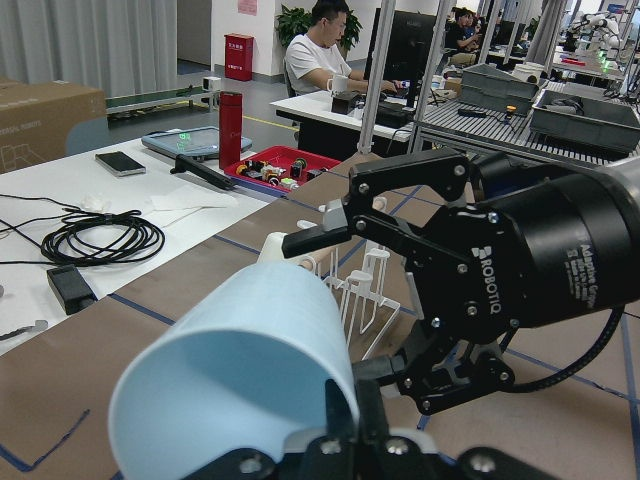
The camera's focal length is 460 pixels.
Input: From this vantage point, how far off is the spot at pixel (455,247)?
a) 98 cm
b) 23 cm
c) 47 cm
d) 204 cm
Output: b)
Input: Depth of the spot at pixel (469,438) from the viewer?
a) 15 cm
b) 28 cm
c) 8 cm
d) 54 cm
Output: d)
Input: which is nearer, the spot at pixel (410,421) or the spot at pixel (615,202)
a) the spot at pixel (410,421)
b) the spot at pixel (615,202)
Output: b)
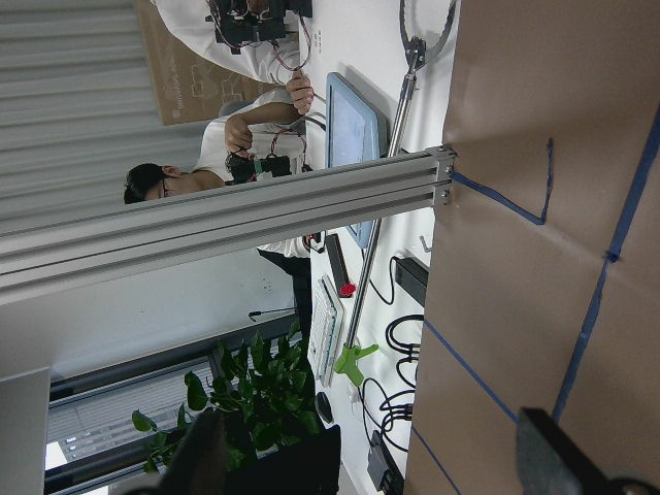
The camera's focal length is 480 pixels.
Input: From this vantage point, how far off is the spot at pixel (380,128)?
a) 79 cm
b) 41 cm
Output: a)
Input: Depth of the spot at pixel (535,218) from the viewer?
a) 30 cm
b) 46 cm
Output: b)
Input: which is nearer, the spot at pixel (351,457) or the spot at pixel (407,61)
a) the spot at pixel (351,457)
b) the spot at pixel (407,61)
Output: b)
